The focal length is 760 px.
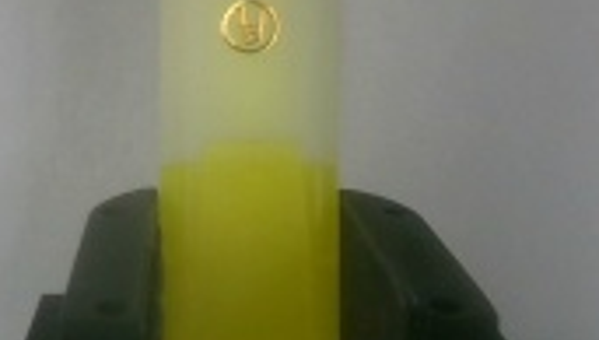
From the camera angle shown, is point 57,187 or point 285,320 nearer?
point 285,320

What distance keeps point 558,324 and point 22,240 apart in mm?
97

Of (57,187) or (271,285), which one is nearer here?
(271,285)

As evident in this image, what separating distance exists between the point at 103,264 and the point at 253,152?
0.021 meters

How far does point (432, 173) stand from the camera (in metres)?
0.145

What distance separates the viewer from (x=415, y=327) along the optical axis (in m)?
0.075

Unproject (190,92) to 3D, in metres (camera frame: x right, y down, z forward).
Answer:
(-0.012, -0.009, 0.085)

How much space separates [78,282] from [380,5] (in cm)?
9.4

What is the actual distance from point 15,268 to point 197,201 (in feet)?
0.182

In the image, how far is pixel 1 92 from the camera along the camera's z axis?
12.9 cm

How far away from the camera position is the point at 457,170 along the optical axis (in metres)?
0.147

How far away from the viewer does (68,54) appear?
133 millimetres

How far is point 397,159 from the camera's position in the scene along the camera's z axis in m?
0.144

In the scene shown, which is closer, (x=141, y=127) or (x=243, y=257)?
(x=243, y=257)

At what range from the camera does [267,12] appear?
0.282 ft

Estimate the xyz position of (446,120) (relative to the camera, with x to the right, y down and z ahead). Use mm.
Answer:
(27, -9, 149)

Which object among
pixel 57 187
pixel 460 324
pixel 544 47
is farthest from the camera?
pixel 544 47

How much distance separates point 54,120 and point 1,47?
17mm

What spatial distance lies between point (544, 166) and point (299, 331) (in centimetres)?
8.2

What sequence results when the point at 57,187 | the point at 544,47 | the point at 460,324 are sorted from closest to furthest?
the point at 460,324, the point at 57,187, the point at 544,47

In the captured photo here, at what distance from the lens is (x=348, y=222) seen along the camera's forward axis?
0.092 m

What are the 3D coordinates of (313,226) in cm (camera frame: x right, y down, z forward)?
(0.1, 0.6, 8.6)

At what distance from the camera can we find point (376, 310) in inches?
3.22
